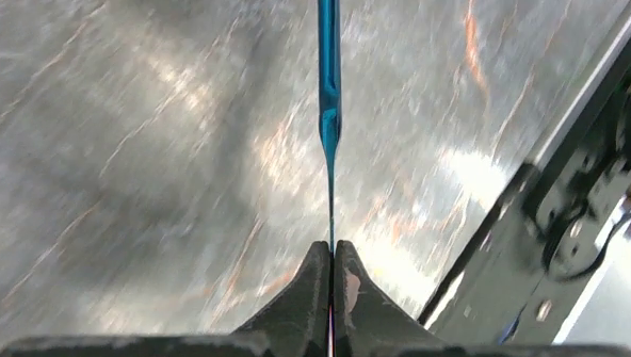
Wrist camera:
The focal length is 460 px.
Operator: I'd like to know the distance between the spot at pixel (107, 29) and the spot at pixel (26, 203). (in cm) Number only.
Robot: 5.7
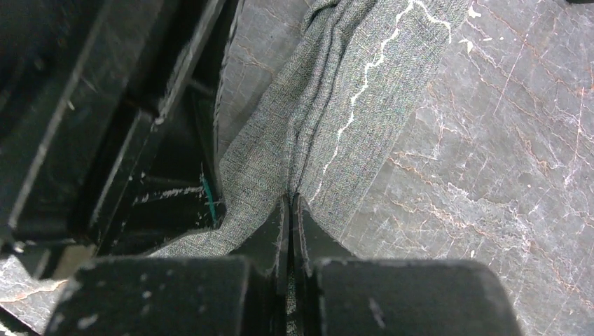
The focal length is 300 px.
Operator: I'd like to know the distance between the spot at pixel (190, 206) and the spot at pixel (105, 172). (in cm) Number only.
Robot: 5.4
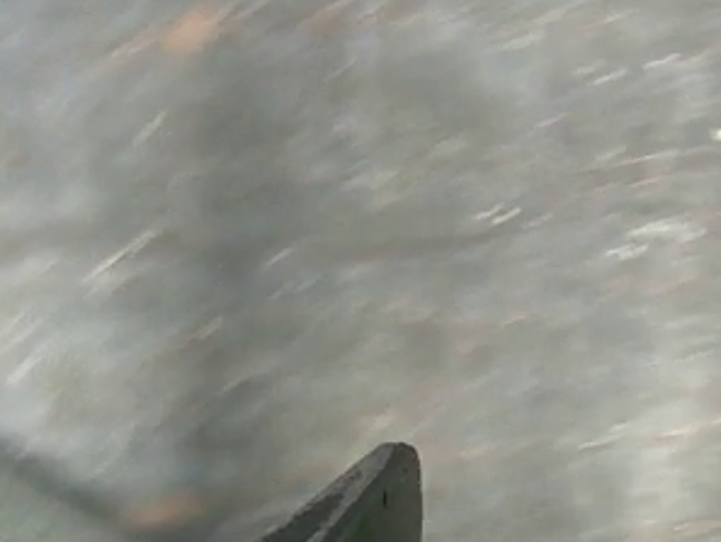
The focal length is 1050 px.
Operator: I'd like to know the distance between the spot at pixel (574, 514) and the spot at pixel (299, 224). (in cm) Number only.
Robot: 16.5
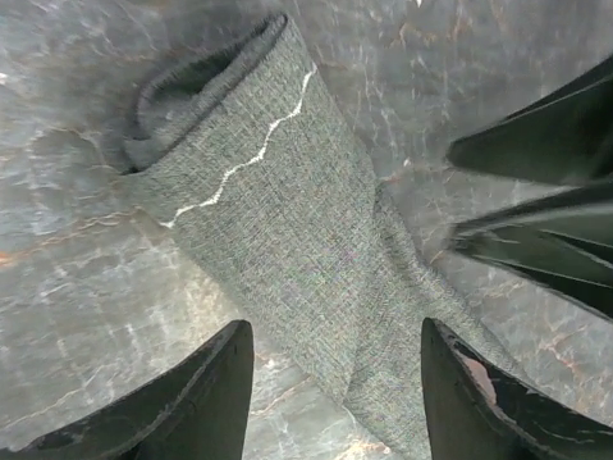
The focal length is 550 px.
Operator: I'd like to know the distance between the spot at pixel (274, 441) and the spot at pixel (429, 367). (in cm) Number only.
Robot: 18.2
